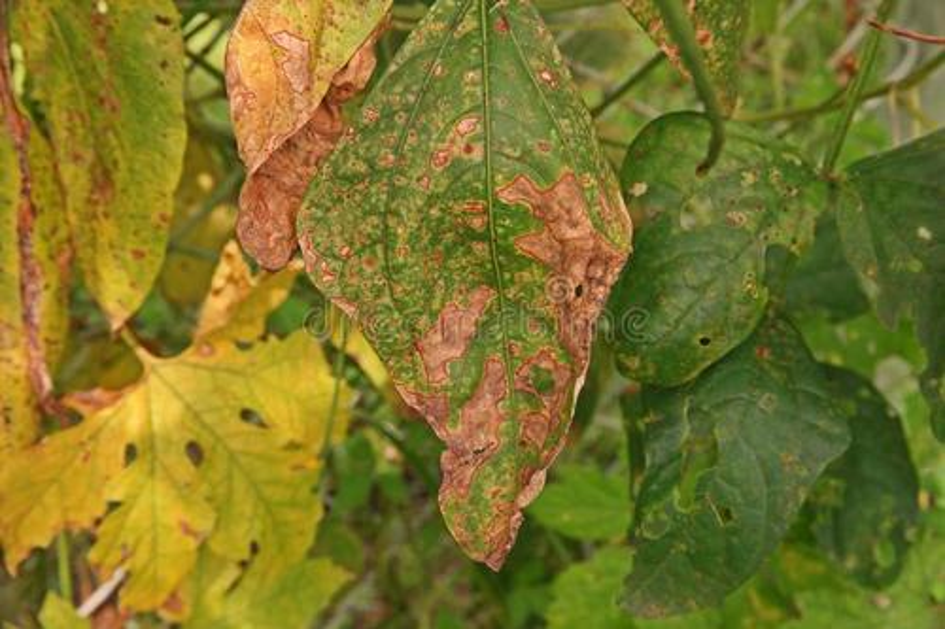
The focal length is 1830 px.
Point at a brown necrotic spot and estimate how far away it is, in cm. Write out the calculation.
Pixel: (452, 335)
Opposite edges: (428, 378), (484, 286)
Apparent size = sqrt((484 - 428)**2 + (378 - 286)**2) = 108 px
Physical size ~ 2.2 cm
Depth = focal length * physical size / apparent size = 1830 * 2.2 / 108 = 37.3 cm
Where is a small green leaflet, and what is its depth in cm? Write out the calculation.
Pixel: (728, 473)
Opposite edges: (649, 616), (796, 333)
Apparent size = sqrt((796 - 649)**2 + (616 - 333)**2) = 319 px
Physical size ~ 7.5 cm
Depth = focal length * physical size / apparent size = 1830 * 7.5 / 319 = 43.0 cm
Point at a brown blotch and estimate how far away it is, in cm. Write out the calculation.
Pixel: (567, 255)
Opposite edges: (528, 178), (583, 369)
Apparent size = sqrt((583 - 528)**2 + (369 - 178)**2) = 199 px
Physical size ~ 4.0 cm
Depth = focal length * physical size / apparent size = 1830 * 4.0 / 199 = 36.8 cm
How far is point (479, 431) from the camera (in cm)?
36.7
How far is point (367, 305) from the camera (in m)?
0.373
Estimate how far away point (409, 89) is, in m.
0.377
